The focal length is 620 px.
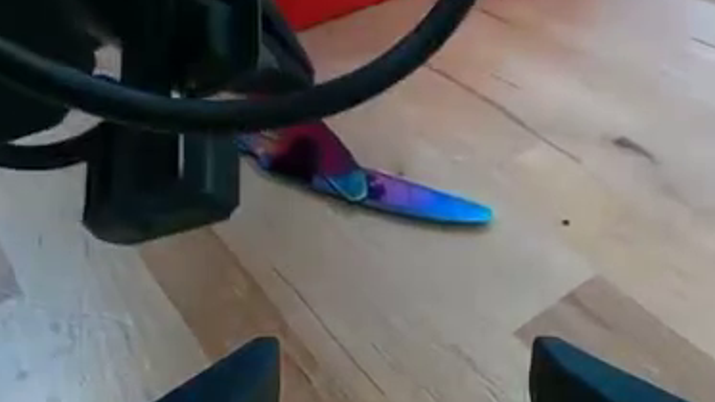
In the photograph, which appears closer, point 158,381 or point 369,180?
point 158,381

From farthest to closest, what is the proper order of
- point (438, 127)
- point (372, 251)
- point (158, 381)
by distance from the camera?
1. point (438, 127)
2. point (372, 251)
3. point (158, 381)

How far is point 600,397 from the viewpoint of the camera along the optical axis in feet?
0.259

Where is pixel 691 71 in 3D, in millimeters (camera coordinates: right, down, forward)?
(168, -64, 319)

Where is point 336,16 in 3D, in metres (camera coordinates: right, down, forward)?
(-0.012, -0.105, 0.367)

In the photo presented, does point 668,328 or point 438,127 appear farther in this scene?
point 438,127

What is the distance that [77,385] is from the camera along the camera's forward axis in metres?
0.199

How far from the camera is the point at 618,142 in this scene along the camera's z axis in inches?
11.03

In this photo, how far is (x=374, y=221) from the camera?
0.819ft

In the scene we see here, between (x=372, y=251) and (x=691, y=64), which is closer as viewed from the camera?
(x=372, y=251)

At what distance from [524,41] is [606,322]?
0.189 m

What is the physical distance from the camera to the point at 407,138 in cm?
28.8

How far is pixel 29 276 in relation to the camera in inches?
9.29

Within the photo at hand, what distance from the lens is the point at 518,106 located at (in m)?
0.303

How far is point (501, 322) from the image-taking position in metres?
0.211

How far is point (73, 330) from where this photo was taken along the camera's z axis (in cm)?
21.6

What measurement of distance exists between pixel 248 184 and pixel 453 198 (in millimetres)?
87

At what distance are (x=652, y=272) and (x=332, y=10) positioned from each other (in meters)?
0.226

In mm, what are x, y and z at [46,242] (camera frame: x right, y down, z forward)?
(-126, 17, 249)

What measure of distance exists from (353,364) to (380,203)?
74 millimetres

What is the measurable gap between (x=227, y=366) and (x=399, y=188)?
176 millimetres

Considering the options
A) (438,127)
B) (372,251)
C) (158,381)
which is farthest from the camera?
(438,127)

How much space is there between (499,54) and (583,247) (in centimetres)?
14.1
